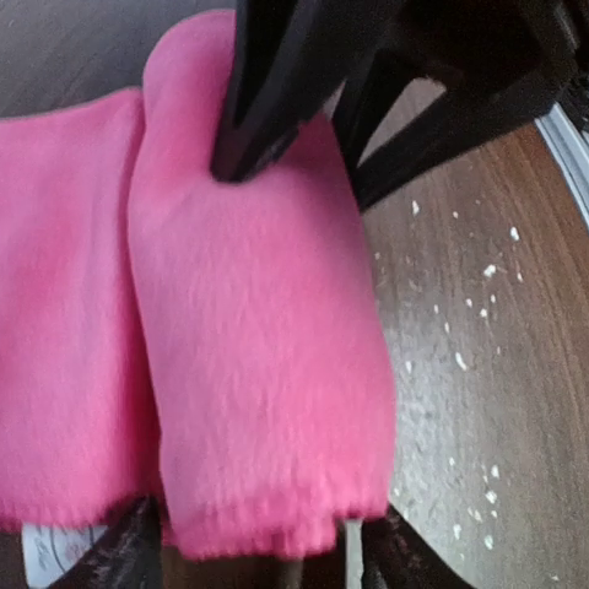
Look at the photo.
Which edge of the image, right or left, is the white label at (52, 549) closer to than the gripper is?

Left

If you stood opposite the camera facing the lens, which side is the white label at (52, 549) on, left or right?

Right

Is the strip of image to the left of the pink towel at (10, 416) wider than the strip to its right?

No

